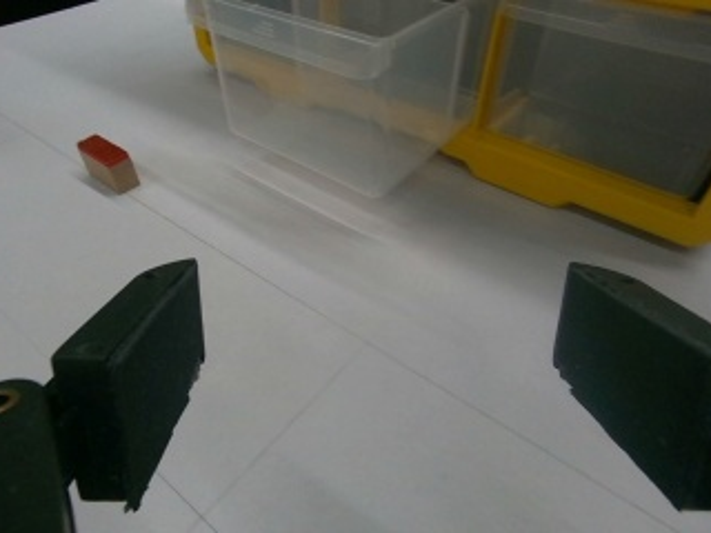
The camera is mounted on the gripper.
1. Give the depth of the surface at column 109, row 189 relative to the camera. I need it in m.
0.291 metres or so.
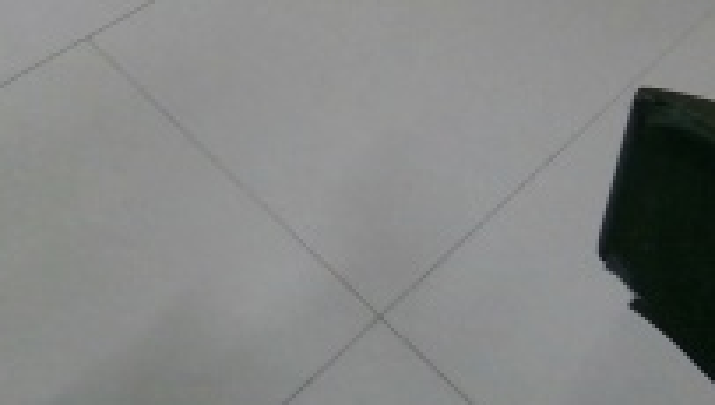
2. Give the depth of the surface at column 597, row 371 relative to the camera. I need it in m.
0.152 metres or so.
